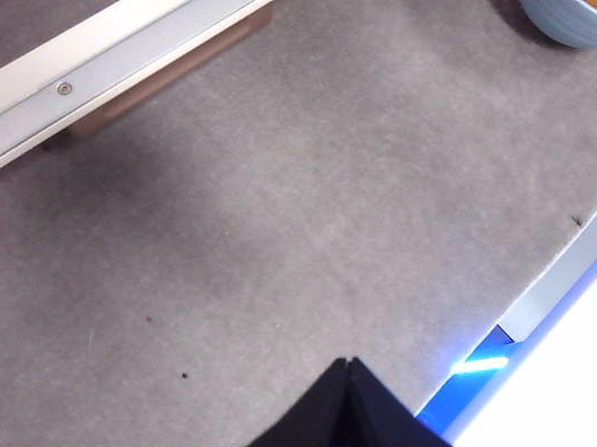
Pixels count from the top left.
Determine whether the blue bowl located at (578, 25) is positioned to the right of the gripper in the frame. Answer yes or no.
Yes
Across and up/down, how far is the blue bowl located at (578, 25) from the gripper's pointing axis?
Move 0.143 metres right and 0.102 metres up.
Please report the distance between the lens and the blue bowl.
The camera is 0.320 metres from the blue bowl.
